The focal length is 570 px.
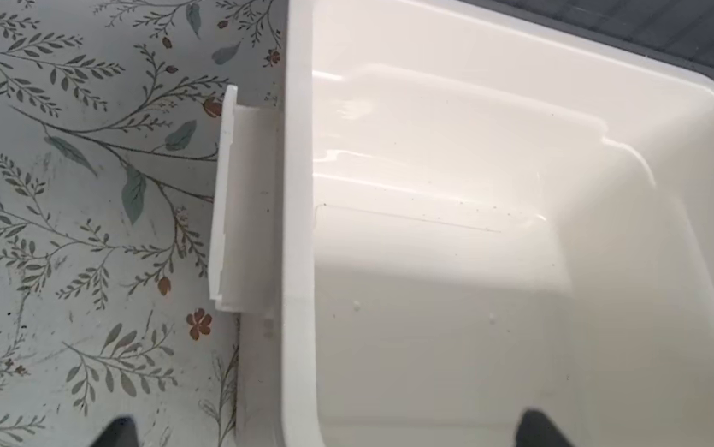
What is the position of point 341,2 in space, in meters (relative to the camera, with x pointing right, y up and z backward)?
(-0.008, 0.112, -0.297)

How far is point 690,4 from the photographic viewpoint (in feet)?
2.24

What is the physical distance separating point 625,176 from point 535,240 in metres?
0.09

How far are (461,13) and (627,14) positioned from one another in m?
0.48

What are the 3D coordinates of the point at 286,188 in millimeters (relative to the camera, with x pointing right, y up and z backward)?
(-29, 14, -230)

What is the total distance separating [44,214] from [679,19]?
727mm

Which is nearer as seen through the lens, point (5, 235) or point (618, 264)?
point (5, 235)

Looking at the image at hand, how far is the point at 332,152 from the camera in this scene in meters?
0.42

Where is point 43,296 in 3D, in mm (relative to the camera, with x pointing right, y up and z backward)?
(-184, -38, -338)

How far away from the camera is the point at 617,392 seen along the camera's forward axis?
45.8cm

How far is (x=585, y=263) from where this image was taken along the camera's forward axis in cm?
49.5

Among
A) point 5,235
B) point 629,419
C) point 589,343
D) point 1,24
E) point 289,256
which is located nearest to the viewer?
point 289,256

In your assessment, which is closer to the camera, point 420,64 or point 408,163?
point 420,64

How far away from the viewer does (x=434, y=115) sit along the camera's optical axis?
39.7cm

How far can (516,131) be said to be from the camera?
0.42 metres

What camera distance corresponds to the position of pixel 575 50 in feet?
1.15

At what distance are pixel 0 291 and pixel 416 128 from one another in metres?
0.28

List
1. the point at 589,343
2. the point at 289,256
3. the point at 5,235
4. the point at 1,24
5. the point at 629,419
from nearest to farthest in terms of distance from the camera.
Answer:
the point at 289,256
the point at 5,235
the point at 1,24
the point at 629,419
the point at 589,343

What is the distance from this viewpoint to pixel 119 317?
352 mm

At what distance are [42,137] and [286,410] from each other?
0.882ft

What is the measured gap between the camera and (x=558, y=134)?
0.43 m

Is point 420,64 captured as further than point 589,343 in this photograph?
No

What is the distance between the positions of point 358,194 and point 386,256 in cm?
4.8
